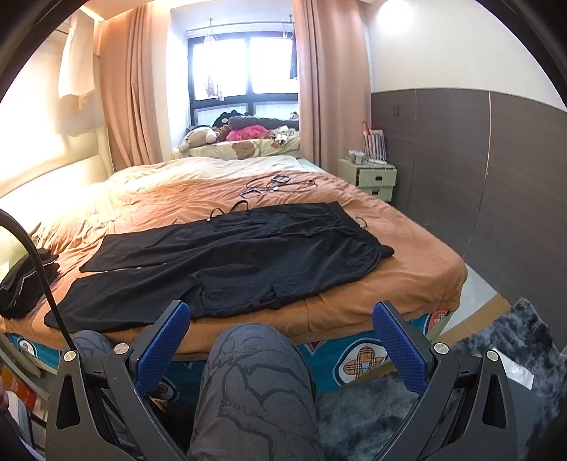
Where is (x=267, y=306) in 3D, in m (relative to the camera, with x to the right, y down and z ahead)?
(-0.023, 0.119, 0.402)

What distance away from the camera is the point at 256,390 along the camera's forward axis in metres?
0.213

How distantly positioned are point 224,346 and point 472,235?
1.557 metres

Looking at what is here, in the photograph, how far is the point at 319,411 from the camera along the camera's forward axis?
0.533 m

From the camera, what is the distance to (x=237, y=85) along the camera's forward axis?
1877 mm

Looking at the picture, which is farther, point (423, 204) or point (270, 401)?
point (423, 204)

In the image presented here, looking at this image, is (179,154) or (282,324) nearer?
(282,324)

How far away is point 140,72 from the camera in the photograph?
1187 mm

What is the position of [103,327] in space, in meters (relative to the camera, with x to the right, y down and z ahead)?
(-0.344, 0.166, 0.310)

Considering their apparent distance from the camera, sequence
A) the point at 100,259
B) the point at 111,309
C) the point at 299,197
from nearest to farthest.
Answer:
the point at 111,309 < the point at 100,259 < the point at 299,197

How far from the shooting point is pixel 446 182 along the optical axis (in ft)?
4.078

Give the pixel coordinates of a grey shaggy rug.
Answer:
[502, 332]

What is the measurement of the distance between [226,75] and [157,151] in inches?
42.52

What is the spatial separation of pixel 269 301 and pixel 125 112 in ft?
6.810

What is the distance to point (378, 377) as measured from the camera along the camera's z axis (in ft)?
2.022

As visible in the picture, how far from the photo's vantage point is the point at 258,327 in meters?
0.315

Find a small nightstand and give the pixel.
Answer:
(368,177)

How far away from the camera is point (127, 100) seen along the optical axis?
132.2 centimetres

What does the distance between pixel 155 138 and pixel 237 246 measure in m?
1.660
